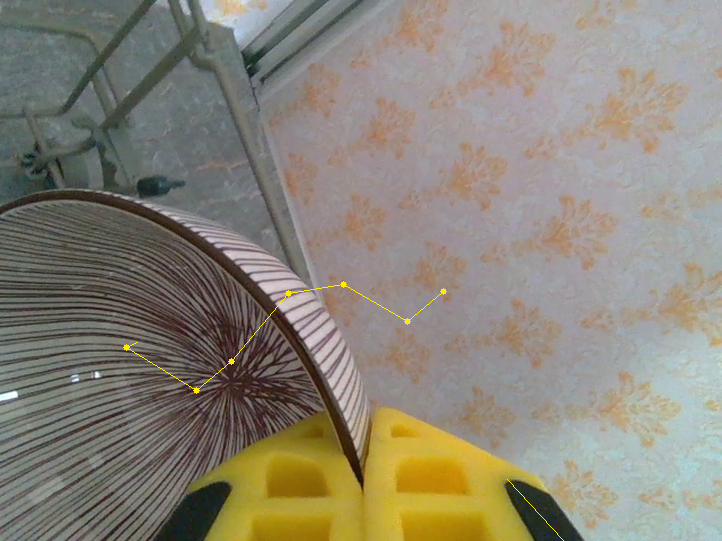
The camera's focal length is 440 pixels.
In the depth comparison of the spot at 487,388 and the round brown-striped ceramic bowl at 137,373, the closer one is the round brown-striped ceramic bowl at 137,373.
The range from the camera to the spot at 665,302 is 312 millimeters.
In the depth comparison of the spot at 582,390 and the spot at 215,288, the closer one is the spot at 215,288.
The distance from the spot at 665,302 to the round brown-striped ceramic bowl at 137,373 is 335 millimeters.
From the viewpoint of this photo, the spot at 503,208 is 366 millimeters away.
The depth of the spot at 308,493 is 72 millimeters.
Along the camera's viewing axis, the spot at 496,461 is 69 millimeters out.
